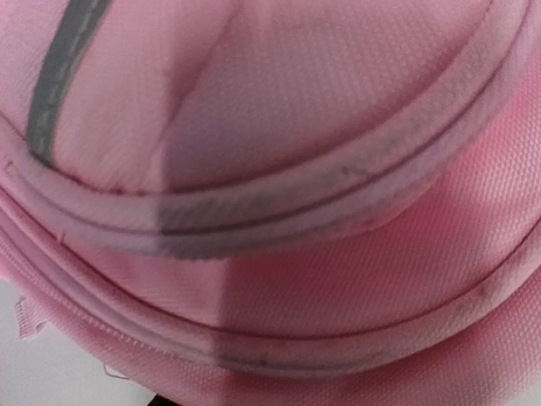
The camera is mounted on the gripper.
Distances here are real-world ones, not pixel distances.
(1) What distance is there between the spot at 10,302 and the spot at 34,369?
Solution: approx 5.7 cm
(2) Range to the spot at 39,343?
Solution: About 14.1 cm from the camera.
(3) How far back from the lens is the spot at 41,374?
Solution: It's 13.4 cm away.
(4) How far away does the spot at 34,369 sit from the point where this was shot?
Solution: Roughly 13.7 cm.
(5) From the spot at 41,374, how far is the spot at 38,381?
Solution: About 0.9 cm, straight-line.
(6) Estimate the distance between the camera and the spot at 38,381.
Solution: Around 13.4 cm.
